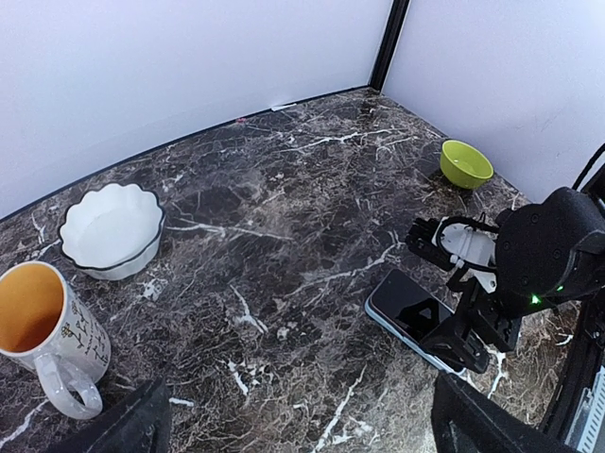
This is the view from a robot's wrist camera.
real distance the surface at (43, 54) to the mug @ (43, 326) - 35 centimetres
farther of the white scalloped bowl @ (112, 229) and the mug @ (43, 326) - The white scalloped bowl
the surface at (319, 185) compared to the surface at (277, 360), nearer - The surface at (277, 360)
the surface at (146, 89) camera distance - 45 centimetres
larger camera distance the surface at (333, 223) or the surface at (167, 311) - The surface at (333, 223)
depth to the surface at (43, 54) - 30 centimetres
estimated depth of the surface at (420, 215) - 50 centimetres
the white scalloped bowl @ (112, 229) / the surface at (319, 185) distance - 31 centimetres
